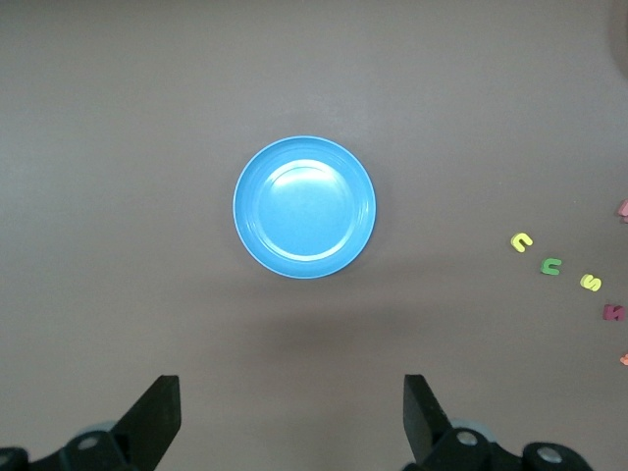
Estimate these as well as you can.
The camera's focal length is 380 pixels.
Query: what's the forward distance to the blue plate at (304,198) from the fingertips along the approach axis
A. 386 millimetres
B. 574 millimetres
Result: A
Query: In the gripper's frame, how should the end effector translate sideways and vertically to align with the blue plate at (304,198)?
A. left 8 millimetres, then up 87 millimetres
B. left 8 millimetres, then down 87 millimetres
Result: A
